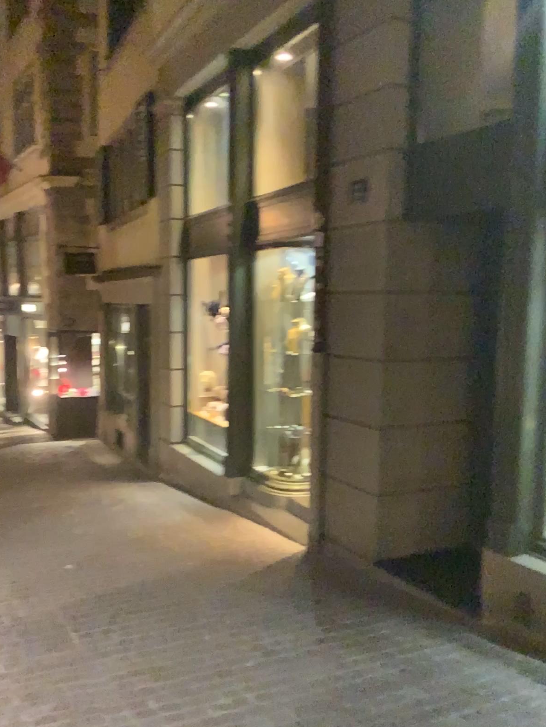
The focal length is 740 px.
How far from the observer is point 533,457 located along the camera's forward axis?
13.3ft

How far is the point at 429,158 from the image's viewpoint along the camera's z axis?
489 centimetres

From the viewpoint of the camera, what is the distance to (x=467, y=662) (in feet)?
12.1

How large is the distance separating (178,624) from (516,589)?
75.9 inches

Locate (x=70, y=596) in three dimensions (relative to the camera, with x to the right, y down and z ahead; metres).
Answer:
(-1.34, 1.55, 4.83)

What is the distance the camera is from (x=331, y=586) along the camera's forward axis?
491 cm

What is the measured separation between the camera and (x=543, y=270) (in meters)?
3.94

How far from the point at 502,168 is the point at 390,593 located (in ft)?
8.81

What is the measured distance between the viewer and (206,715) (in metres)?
3.20

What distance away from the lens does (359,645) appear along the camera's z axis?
13.0 feet

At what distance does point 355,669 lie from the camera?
3653 mm

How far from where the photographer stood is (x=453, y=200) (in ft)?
15.3

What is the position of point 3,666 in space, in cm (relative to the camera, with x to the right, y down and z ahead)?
(-139, 157, 376)

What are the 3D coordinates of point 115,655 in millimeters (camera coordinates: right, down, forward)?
(-835, 1553, 3869)

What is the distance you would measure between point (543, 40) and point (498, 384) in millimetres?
1808
